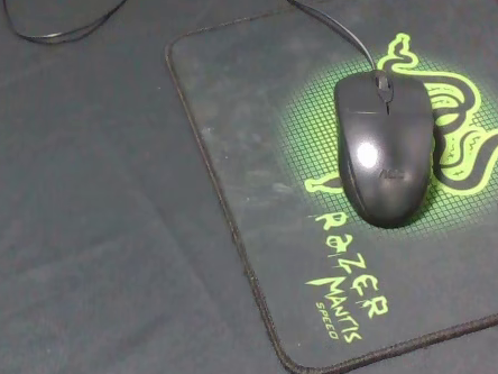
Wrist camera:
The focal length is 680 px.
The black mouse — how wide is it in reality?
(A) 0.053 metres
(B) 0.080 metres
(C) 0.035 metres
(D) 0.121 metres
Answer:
A
